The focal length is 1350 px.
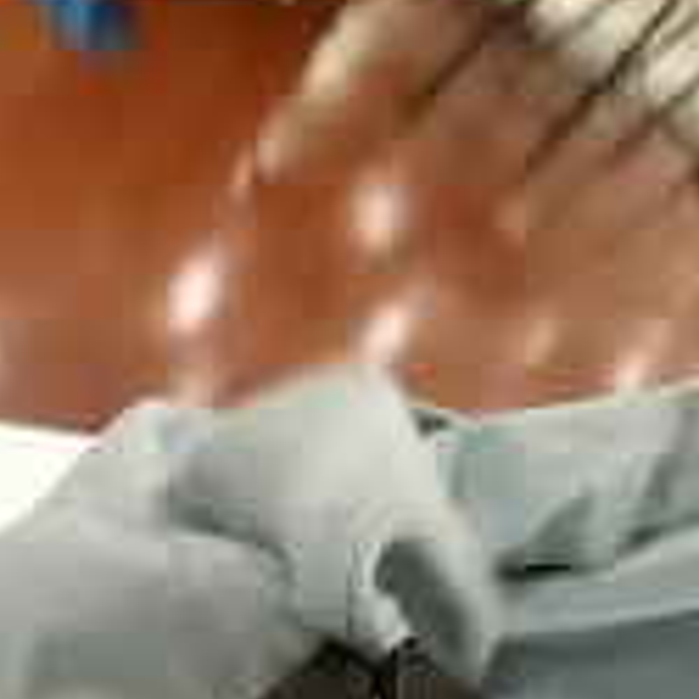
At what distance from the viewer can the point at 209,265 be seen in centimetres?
198.3

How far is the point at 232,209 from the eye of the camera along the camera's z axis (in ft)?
6.949

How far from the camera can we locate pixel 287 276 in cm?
211.1

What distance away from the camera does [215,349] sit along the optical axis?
1872 millimetres
